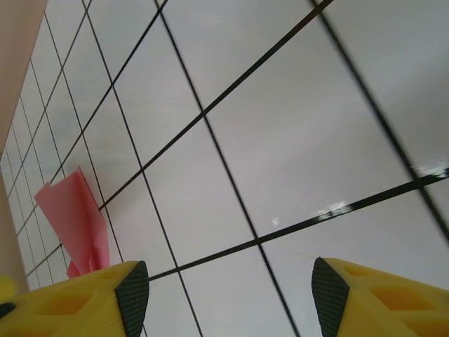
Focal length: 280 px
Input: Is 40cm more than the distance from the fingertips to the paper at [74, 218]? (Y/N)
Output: Y.
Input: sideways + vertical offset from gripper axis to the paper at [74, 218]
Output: Left: 19.2cm and down: 13.6cm.
